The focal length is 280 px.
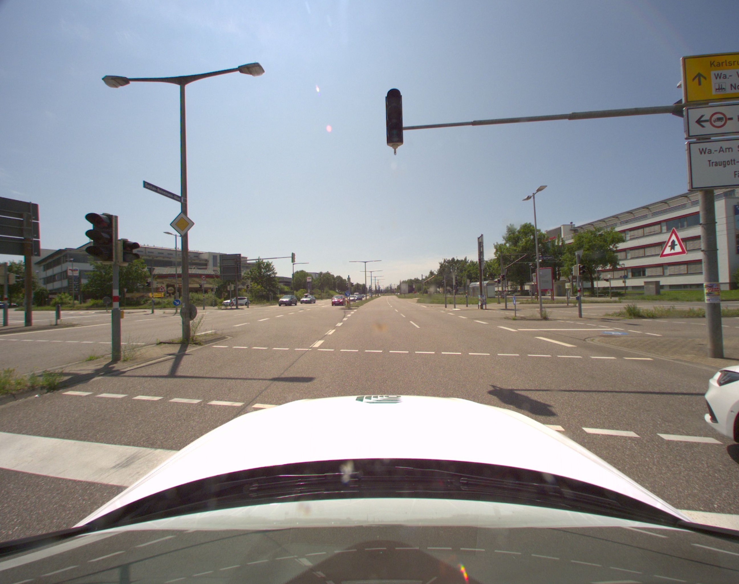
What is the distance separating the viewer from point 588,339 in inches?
347

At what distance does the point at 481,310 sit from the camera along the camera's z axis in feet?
77.1

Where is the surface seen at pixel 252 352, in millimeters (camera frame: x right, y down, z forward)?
(-3389, 1687, 7656)

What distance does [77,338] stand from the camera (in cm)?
1048

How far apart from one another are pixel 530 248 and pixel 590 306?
1522 inches

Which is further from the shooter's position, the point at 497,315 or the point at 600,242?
the point at 600,242

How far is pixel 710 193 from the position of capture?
6221mm

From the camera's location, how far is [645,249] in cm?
4415

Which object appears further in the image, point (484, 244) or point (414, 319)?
point (484, 244)

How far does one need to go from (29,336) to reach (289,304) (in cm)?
2827

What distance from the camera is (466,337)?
9.46m

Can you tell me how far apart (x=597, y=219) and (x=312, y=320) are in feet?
217

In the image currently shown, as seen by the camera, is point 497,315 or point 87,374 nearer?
point 87,374

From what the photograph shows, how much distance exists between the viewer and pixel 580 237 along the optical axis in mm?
42610

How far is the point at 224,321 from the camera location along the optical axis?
16.6 m

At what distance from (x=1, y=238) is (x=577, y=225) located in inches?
3203

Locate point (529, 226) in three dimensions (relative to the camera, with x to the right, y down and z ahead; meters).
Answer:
(31.80, -12.96, 56.70)

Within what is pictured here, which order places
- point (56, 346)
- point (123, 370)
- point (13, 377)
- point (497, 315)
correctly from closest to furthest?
point (13, 377), point (123, 370), point (56, 346), point (497, 315)

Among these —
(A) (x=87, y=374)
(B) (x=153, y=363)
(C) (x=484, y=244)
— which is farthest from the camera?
(C) (x=484, y=244)

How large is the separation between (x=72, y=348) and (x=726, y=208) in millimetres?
60150

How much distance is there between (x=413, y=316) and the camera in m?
18.7

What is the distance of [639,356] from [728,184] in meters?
4.13

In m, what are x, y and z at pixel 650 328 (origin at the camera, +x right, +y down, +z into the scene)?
(10.60, 1.44, 10.64)
